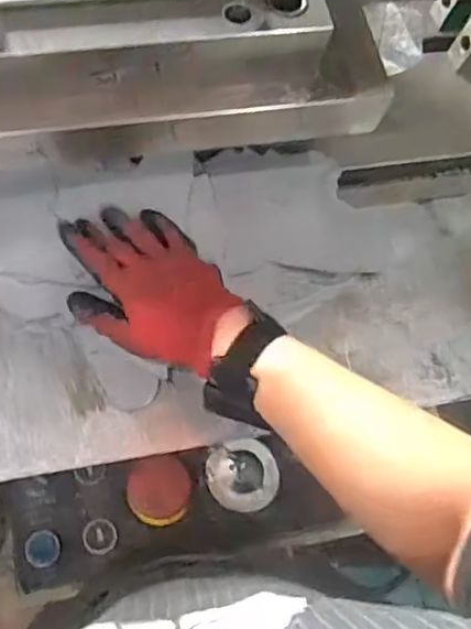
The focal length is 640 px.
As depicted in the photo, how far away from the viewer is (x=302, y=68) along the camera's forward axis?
49.4 cm

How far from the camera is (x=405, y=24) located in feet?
2.058

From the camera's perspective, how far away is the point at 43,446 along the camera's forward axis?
1.740 feet

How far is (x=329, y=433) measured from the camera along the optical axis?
0.405 meters

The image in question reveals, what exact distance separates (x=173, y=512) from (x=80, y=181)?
0.313 metres

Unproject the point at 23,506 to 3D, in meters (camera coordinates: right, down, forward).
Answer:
(-0.191, 0.171, 0.573)

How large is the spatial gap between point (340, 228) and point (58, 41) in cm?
32.1

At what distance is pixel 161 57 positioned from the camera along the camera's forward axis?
18.02 inches

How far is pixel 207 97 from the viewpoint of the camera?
49.3cm

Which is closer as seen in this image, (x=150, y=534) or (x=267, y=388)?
(x=267, y=388)

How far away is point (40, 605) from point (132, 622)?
0.226 meters

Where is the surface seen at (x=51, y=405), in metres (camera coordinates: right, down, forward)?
(-0.158, 0.077, 0.539)

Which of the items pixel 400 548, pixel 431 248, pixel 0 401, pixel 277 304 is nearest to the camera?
pixel 400 548

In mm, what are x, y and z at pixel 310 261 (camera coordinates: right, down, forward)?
(69, -51, 612)

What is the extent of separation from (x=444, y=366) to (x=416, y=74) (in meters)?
0.319

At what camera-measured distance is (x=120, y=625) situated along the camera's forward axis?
0.366m

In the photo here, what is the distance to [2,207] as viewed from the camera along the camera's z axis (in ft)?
1.806

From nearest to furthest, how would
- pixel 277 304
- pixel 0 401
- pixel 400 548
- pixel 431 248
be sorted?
pixel 400 548
pixel 0 401
pixel 277 304
pixel 431 248

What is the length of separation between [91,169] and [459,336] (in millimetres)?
377

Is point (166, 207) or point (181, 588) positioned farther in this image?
point (166, 207)

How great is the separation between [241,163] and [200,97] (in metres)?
0.127

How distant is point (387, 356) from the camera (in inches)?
23.96

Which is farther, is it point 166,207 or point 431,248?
point 431,248
